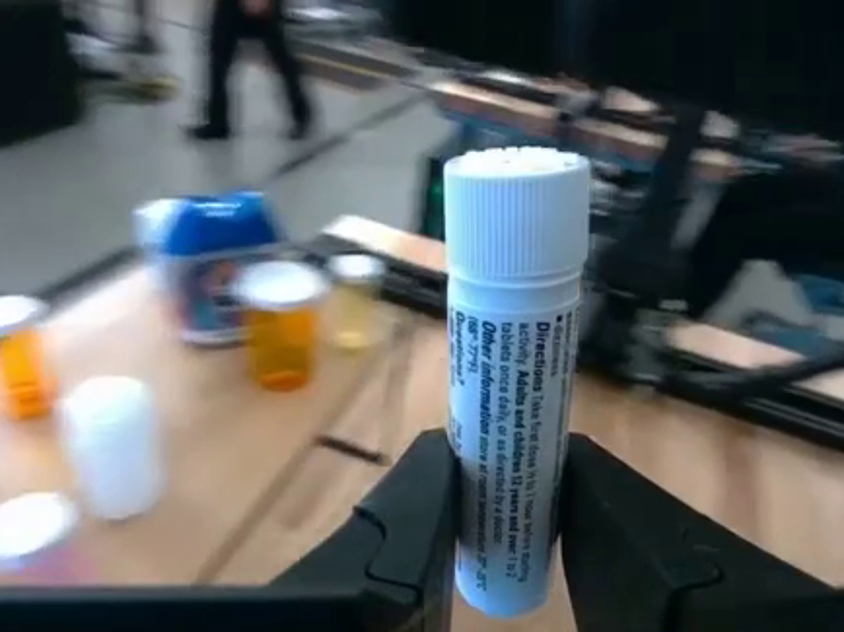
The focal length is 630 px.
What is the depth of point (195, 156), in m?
3.035
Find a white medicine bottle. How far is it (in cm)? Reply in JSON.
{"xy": [512, 351], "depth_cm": 8.5}
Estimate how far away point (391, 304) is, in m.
0.749
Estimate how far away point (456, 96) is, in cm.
167.2
